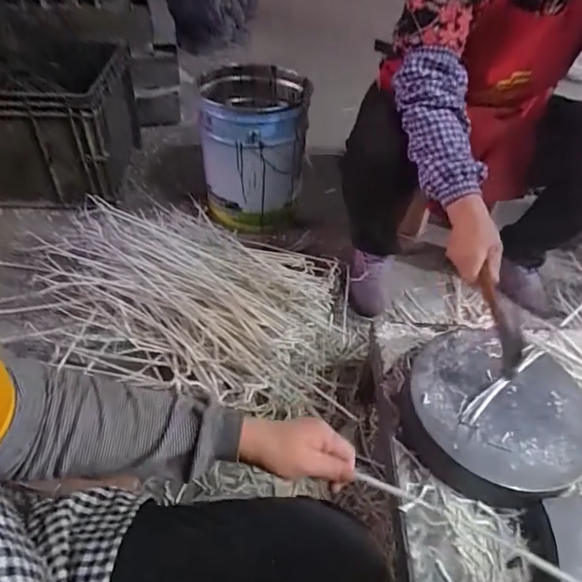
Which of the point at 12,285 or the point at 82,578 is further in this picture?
the point at 12,285

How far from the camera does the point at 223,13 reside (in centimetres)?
210.2

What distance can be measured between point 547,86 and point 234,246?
755 millimetres

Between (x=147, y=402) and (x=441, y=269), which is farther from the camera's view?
(x=441, y=269)

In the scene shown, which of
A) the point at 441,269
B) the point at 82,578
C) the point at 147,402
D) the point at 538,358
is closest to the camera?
the point at 82,578

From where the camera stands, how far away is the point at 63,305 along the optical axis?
102.4 cm

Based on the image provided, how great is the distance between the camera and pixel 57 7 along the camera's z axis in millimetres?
1324

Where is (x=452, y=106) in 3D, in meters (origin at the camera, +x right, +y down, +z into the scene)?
(0.265, -0.302, 0.759)

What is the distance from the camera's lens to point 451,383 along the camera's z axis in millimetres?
671

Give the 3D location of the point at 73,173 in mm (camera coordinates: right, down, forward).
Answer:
(-589, -320, 1258)

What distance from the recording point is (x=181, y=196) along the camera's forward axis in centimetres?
139.1

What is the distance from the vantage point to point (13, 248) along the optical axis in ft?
4.030

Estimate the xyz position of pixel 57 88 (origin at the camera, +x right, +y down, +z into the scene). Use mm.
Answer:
(-559, -485, 1111)

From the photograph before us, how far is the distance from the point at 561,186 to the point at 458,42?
0.521m

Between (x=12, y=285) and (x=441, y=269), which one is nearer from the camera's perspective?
(x=12, y=285)

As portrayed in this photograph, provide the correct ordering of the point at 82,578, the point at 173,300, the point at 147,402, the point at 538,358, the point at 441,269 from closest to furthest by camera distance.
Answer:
the point at 82,578, the point at 147,402, the point at 538,358, the point at 173,300, the point at 441,269

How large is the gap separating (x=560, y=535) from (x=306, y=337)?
0.485 m

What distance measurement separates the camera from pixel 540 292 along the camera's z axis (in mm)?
1131

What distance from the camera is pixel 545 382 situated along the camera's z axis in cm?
67.7

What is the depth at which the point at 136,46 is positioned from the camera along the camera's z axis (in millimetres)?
1592

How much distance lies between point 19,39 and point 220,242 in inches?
24.58

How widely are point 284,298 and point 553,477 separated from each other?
56.3 cm

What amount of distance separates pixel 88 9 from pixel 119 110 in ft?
1.089
